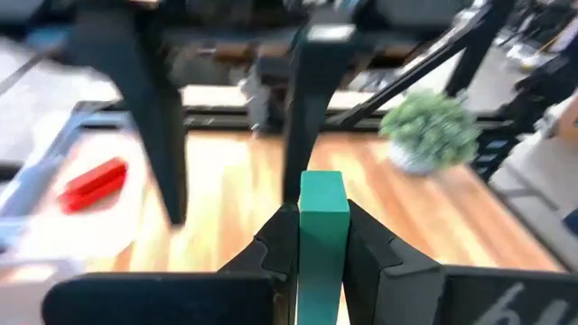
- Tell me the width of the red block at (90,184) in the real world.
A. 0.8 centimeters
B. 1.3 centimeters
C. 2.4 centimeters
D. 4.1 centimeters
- D. 4.1 centimeters
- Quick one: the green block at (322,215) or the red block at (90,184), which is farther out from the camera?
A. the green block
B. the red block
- B. the red block
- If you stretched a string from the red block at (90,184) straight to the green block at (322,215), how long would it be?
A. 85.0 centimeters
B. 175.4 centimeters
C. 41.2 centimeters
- C. 41.2 centimeters
